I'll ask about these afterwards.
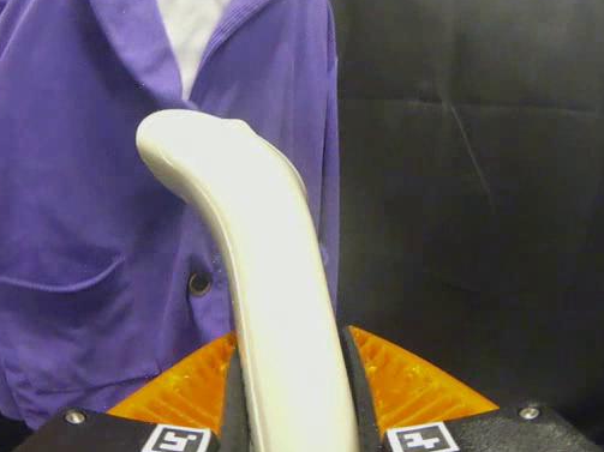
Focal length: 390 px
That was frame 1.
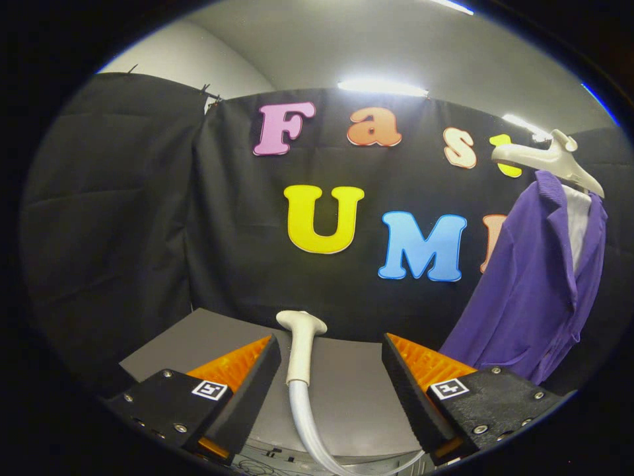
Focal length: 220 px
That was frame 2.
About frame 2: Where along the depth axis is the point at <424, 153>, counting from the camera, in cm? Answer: 75.5 cm
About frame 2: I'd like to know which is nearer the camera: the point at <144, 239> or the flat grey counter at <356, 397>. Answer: the flat grey counter at <356, 397>
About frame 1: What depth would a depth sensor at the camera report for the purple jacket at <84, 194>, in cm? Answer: 27.6 cm
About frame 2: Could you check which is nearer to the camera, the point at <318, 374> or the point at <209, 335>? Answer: the point at <318, 374>
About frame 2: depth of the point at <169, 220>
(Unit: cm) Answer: 76.4 cm
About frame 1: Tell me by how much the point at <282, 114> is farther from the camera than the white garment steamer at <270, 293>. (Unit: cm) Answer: 24.6 cm
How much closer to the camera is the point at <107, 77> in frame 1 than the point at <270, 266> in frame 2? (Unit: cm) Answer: 60.2 cm
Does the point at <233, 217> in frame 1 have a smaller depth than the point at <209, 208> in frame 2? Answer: yes
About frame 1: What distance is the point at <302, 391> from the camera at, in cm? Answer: 10.1 cm
